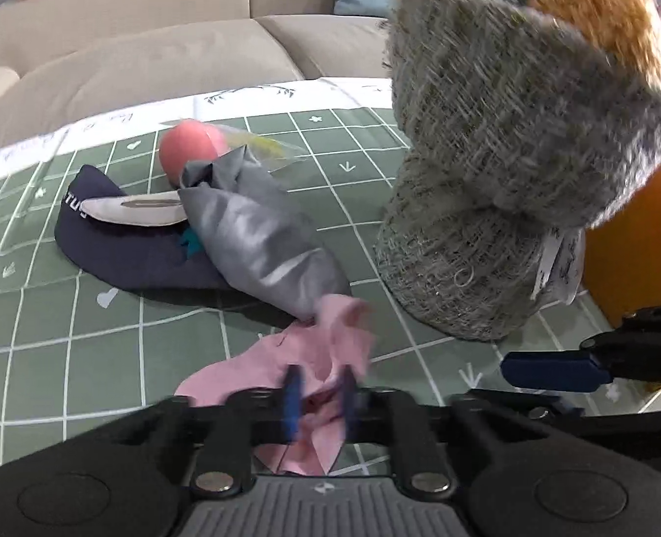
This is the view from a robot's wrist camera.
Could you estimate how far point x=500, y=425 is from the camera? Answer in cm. Around 7.9 cm.
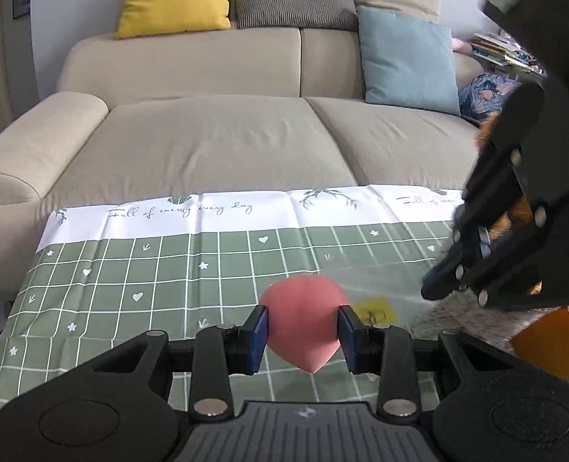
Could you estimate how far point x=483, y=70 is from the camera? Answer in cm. Around 121.4 cm.
